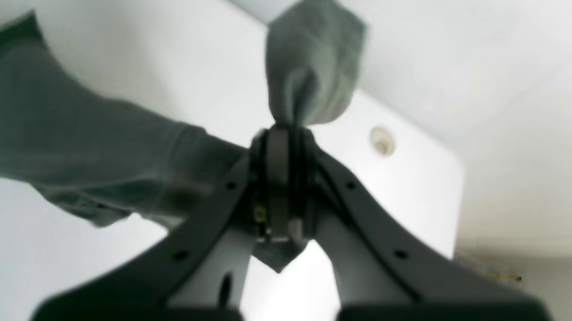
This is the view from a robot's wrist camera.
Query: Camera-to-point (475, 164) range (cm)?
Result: I'd say 64.6 cm.
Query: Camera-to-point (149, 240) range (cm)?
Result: I'd say 35.7 cm.
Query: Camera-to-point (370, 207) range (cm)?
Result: I'd say 7.4 cm.
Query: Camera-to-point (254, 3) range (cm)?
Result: I'd say 49.2 cm.
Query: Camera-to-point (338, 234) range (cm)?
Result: I'd say 7.9 cm.
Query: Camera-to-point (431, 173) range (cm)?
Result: I'd say 56.4 cm.
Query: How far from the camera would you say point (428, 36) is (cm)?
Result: Its depth is about 43.4 cm.
